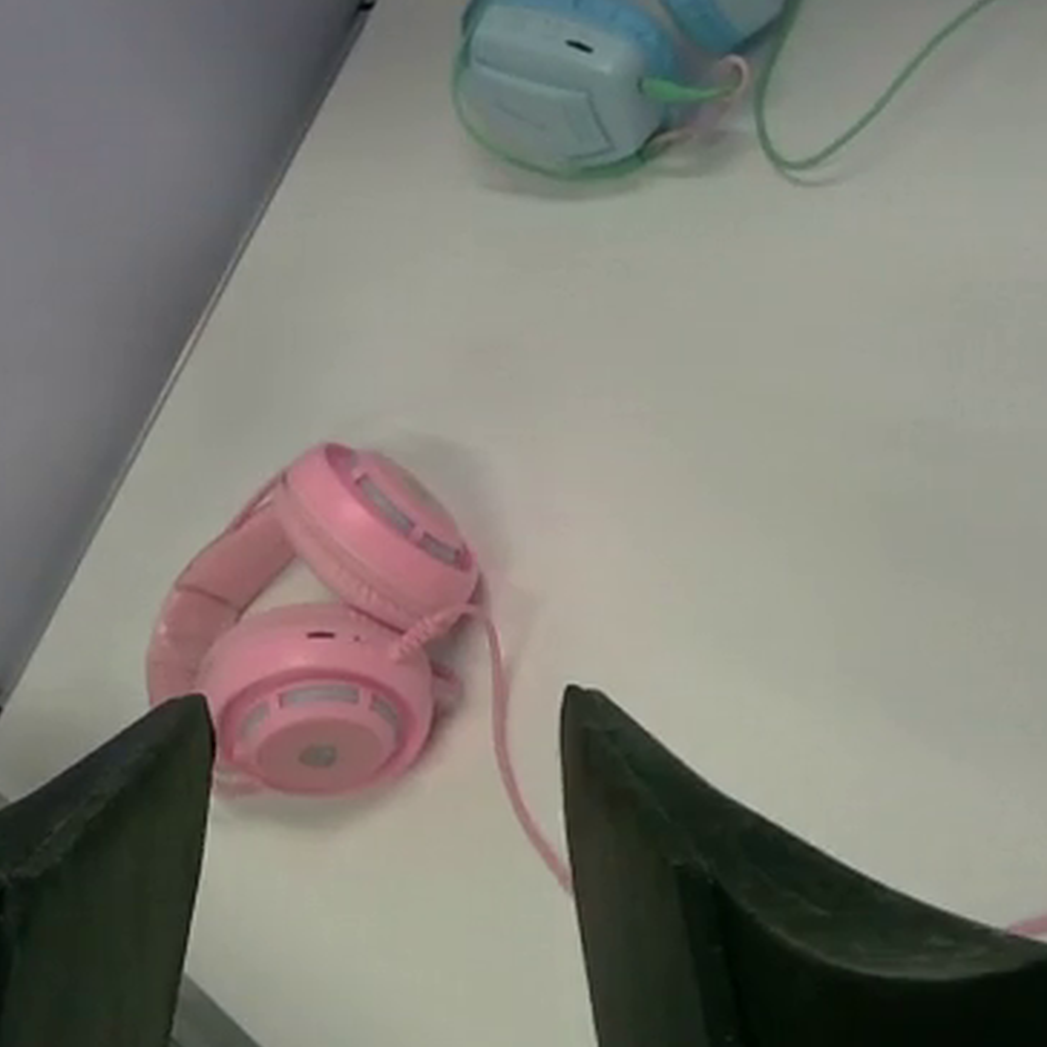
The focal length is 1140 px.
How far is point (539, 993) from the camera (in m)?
0.446
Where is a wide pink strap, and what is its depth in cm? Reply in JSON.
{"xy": [225, 579], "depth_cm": 62.6}
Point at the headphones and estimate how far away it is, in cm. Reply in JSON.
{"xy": [570, 84], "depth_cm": 53.7}
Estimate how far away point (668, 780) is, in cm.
10.8
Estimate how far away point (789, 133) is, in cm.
53.4
